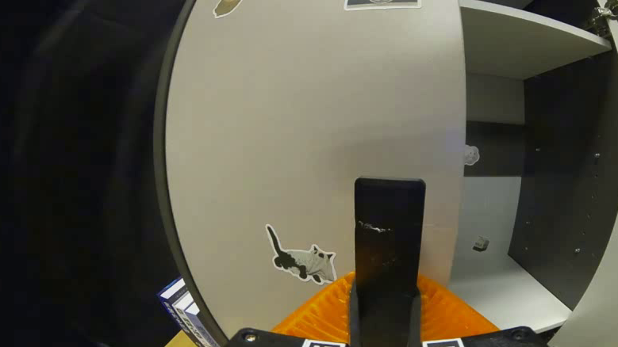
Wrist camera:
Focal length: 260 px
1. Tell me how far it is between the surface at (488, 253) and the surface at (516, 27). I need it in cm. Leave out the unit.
48.2
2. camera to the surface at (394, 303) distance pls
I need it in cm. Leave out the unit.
10.6
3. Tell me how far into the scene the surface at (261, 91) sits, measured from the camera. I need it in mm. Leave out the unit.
178
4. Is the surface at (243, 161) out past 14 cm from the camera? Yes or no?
Yes.
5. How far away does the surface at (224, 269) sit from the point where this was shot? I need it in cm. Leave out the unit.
21.5
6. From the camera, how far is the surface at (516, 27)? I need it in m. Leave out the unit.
0.133
